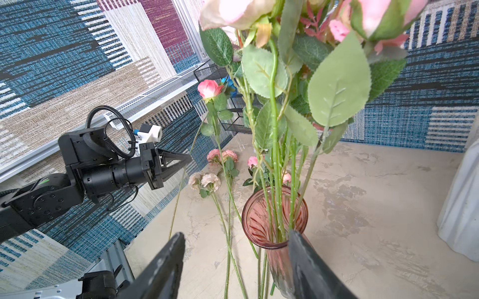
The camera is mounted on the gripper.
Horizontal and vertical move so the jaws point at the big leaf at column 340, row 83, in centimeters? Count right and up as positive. [+7.8, +7.2]
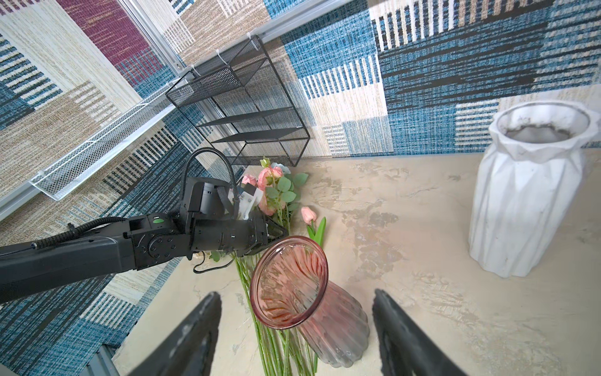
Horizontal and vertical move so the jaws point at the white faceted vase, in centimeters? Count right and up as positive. [+22.5, +1.1]
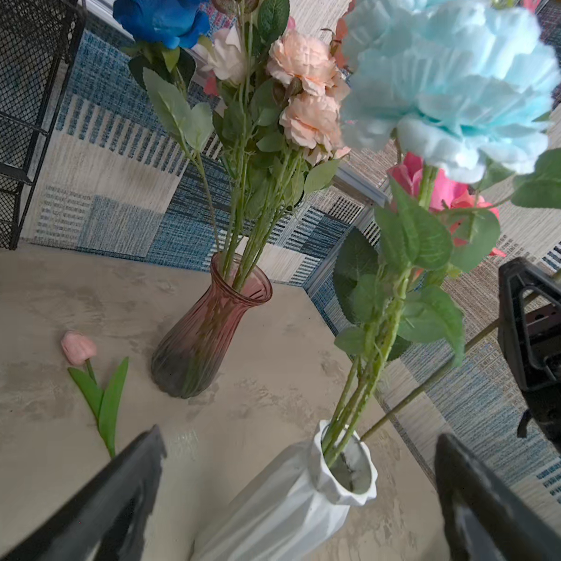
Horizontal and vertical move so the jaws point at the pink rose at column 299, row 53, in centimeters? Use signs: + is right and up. [-0.2, +12.8]
